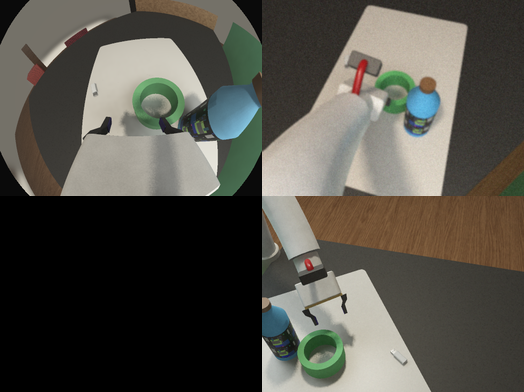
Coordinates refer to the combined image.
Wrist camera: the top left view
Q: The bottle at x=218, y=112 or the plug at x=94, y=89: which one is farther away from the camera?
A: The plug
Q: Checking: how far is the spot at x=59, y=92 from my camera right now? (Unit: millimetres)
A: 287 millimetres
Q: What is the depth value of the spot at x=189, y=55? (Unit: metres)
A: 0.277 metres
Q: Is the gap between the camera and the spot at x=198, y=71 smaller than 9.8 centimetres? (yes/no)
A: No
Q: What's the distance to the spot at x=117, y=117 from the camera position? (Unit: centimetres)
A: 20.7 centimetres
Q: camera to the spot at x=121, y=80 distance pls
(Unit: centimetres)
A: 25.6 centimetres
